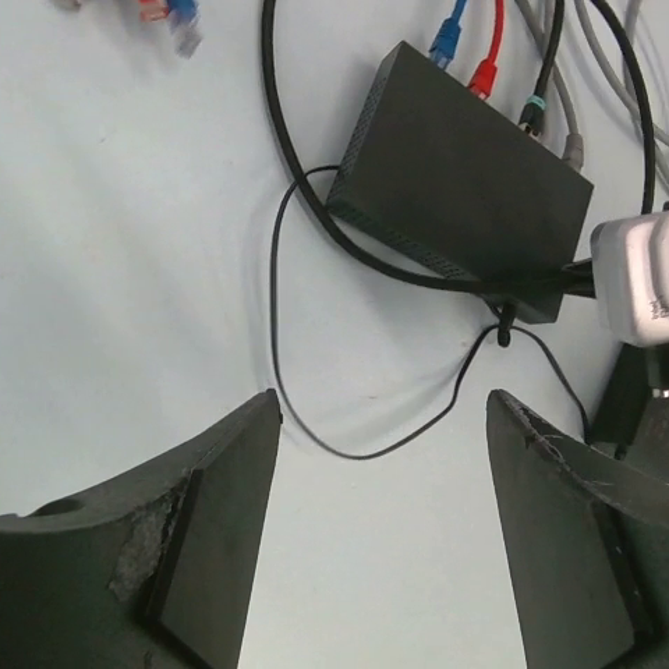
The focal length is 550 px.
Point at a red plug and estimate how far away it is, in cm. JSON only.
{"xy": [484, 77], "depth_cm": 32.8}
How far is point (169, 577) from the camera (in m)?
0.077
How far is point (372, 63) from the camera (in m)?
0.320
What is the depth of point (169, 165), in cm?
26.5
